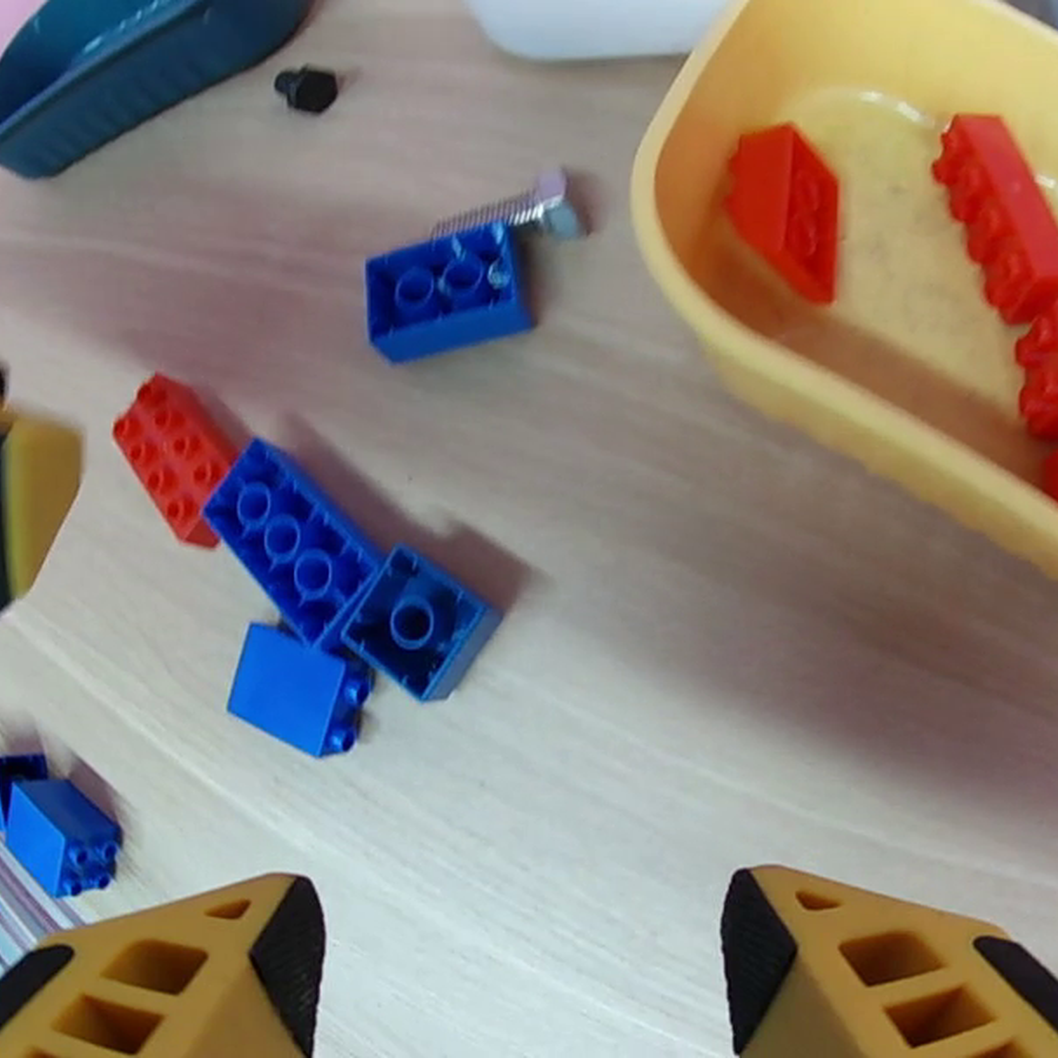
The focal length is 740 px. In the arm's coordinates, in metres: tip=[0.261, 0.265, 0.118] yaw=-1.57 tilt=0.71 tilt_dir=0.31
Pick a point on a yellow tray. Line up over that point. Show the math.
Yellow tray: at (872, 298)
Where the gripper would land: (623, 797)
Gap right in the picture: about 0.085 m
Gap up in the picture: about 0.141 m
Picture right, in the arm's axes = (cos(yaw), sin(yaw)) = (cos(-1.57), sin(-1.57)) = (0.001, -1.000)
Picture up, in the arm's axes = (-sin(yaw), cos(yaw)) = (1.000, 0.001)
Move = gap right * picture right + gap up * picture up = 0.085 * (0.001, -1.000) + 0.141 * (1.000, 0.001) = (0.141, -0.085) m
New position = tip + move = (0.261, 0.265) + (0.141, -0.085) = (0.402, 0.180) m
Length of the move = sqrt(0.141^2 + (-0.085)^2) = 0.165 m
Lined up to begin with (within 0.02 m)? 0.165 >= 0.02, so no
